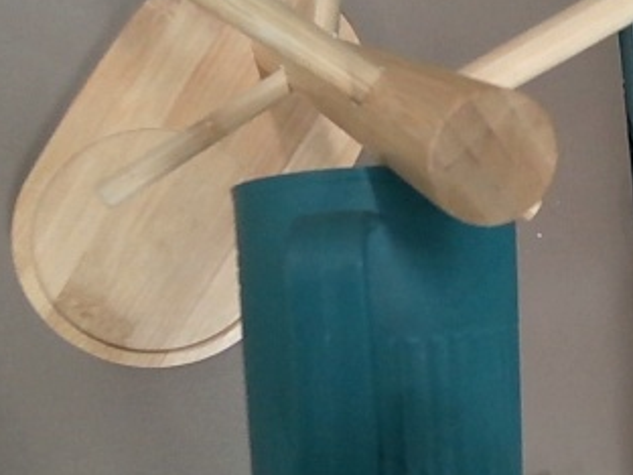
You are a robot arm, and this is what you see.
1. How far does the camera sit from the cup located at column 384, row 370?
18.3 centimetres
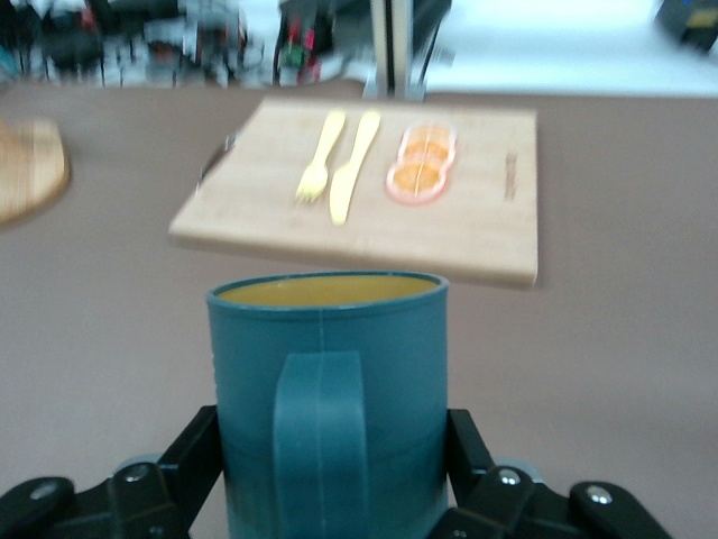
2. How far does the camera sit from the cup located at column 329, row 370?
10.3 centimetres
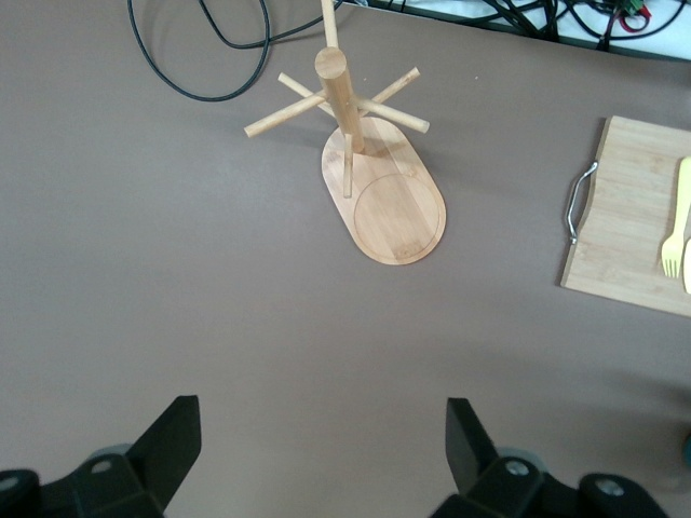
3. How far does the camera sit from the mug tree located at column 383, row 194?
59.4 centimetres
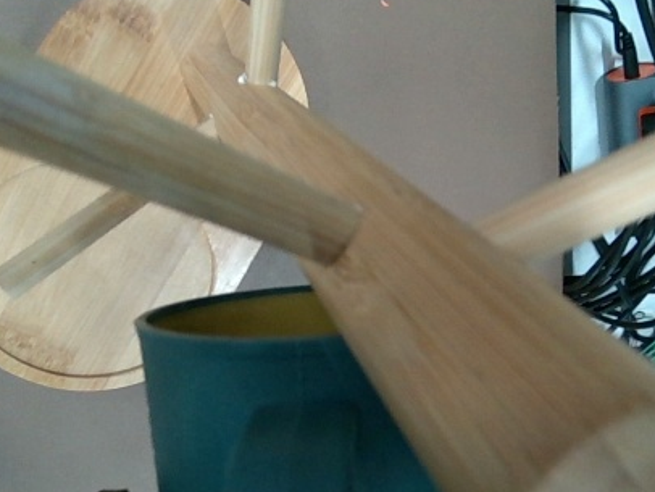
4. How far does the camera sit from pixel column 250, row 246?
34.0 centimetres
